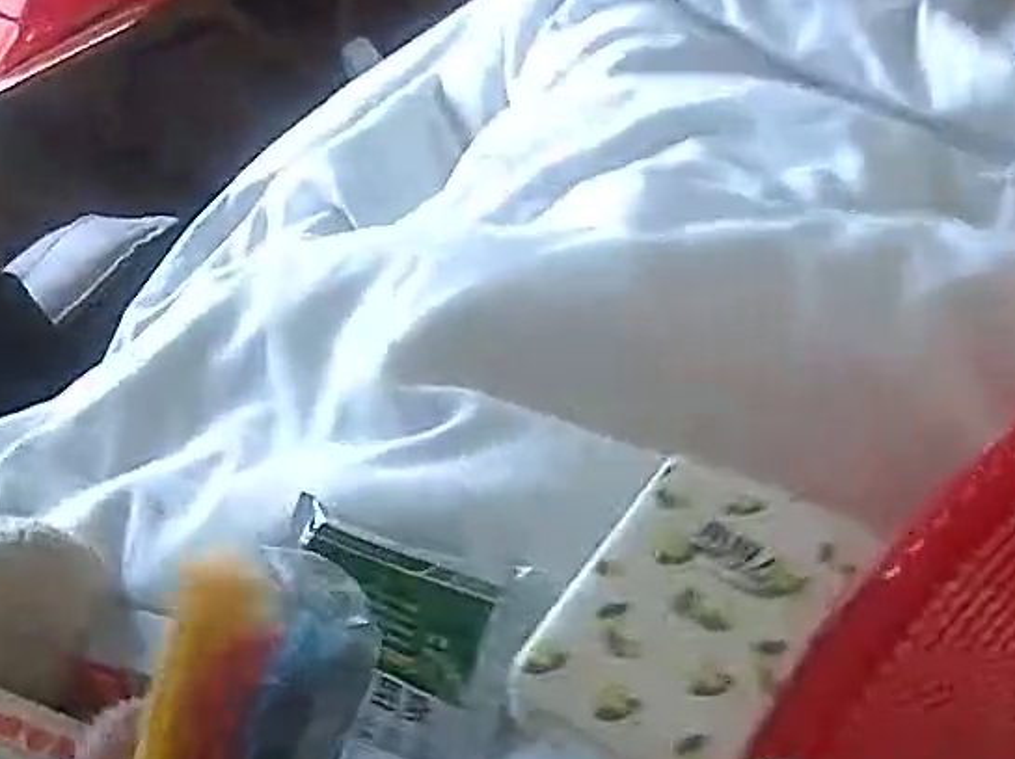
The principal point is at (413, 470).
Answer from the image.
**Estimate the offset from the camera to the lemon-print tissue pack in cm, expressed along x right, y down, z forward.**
(5.9, 3.9, 25.6)

